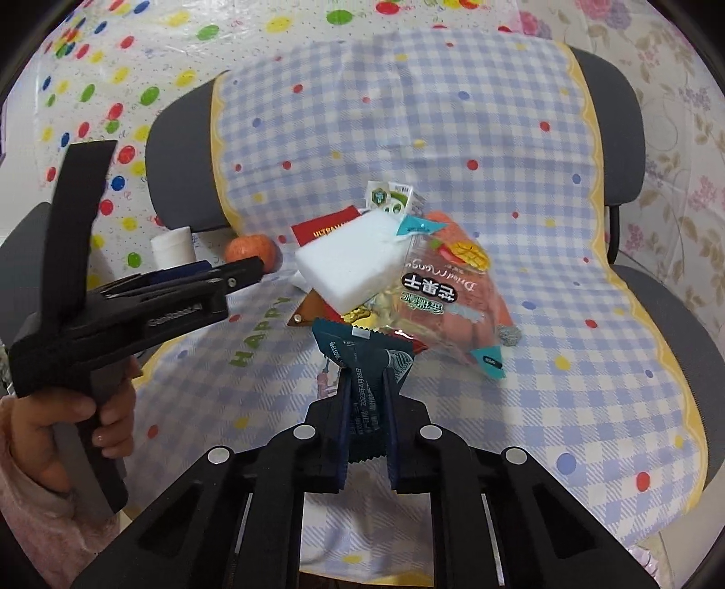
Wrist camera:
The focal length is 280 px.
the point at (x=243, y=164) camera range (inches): 13.4
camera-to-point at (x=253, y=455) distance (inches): 2.8
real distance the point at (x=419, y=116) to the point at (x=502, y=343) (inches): 11.4
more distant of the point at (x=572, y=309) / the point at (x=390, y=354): point at (x=572, y=309)
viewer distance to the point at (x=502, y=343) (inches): 8.3
